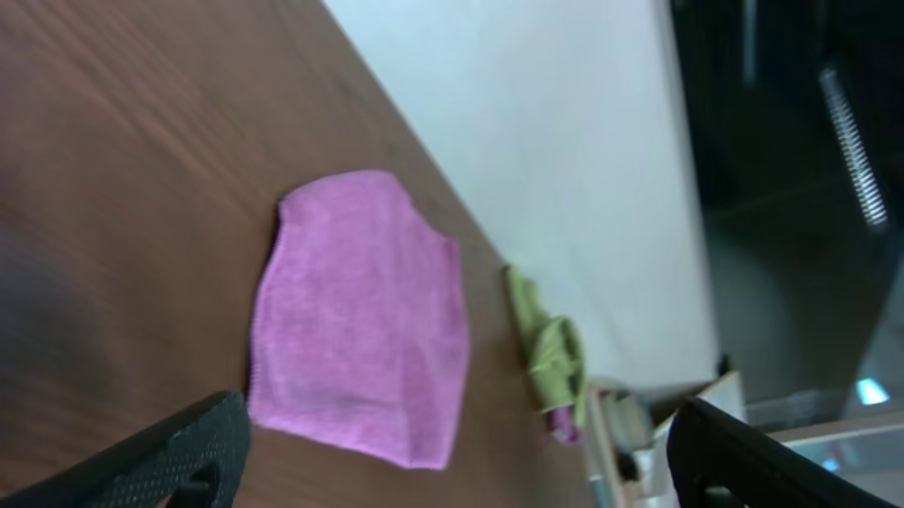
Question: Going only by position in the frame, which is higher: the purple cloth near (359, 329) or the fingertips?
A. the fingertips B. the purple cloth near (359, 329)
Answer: B

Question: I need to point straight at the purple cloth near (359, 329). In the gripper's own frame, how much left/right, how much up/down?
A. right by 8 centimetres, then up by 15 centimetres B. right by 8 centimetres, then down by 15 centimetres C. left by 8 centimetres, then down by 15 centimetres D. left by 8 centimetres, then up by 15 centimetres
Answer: C

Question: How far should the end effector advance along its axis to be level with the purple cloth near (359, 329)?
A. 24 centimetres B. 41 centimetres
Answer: A

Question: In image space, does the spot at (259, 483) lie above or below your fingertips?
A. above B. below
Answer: B

